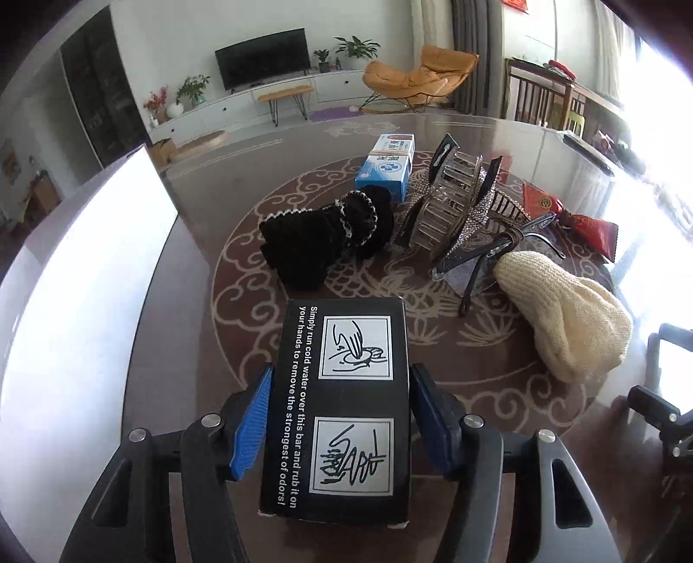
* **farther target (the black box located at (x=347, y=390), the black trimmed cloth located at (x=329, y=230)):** the black trimmed cloth
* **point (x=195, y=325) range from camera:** 168 millimeters
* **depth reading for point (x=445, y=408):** 79 millimeters
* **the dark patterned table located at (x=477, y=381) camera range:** 127 millimeters
